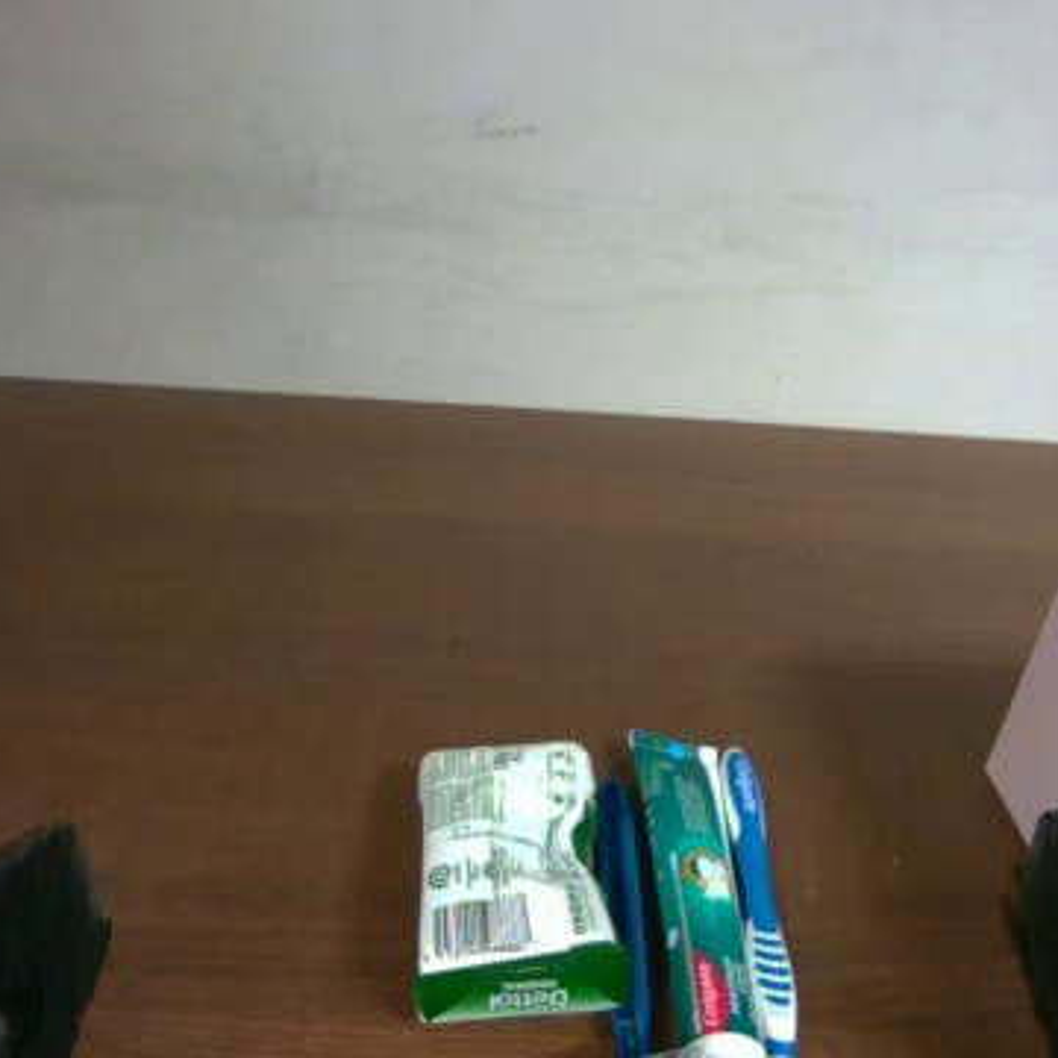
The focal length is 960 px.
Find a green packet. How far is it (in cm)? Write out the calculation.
Location: (521, 950)
Edge pixels: (420, 887), (593, 876)
Size in the image = sqrt((593 - 420)^2 + (887 - 876)^2) = 173 px
Real size ≈ 4.7 cm
Depth = focal length * real size / size in the image = 960 * 4.7 / 173 = 26.1 cm
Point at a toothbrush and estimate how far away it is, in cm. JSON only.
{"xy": [777, 994], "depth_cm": 25.6}
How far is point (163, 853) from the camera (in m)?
0.299
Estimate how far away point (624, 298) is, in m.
0.593
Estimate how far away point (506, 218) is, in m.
0.569
